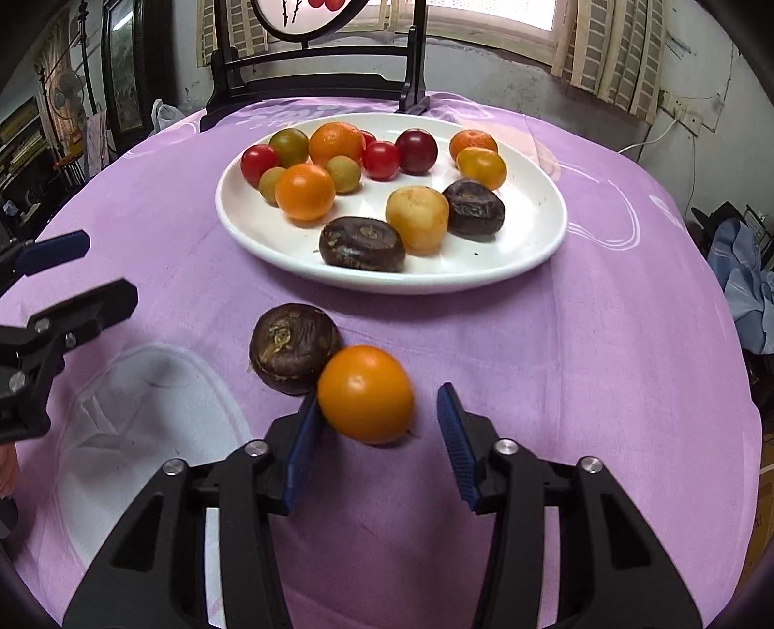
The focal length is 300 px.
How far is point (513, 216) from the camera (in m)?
0.198
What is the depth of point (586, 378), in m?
0.126
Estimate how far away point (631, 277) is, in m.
0.166
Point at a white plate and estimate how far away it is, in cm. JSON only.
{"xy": [533, 230], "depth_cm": 17.9}
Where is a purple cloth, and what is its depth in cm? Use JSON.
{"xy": [608, 352], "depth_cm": 13.3}
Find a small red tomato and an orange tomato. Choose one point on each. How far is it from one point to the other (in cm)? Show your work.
Small red tomato: pixel (380, 158), depth ~ 20.6 cm
Orange tomato: pixel (364, 387), depth ~ 9.8 cm
Gap across the image ~ 14.5 cm
Depth gap = 20.6 - 9.8 = 10.8 cm
Distance = sqrt(gap across the image**2 + depth gap**2) = sqrt(14.5**2 + 10.8**2) = 18.1 cm
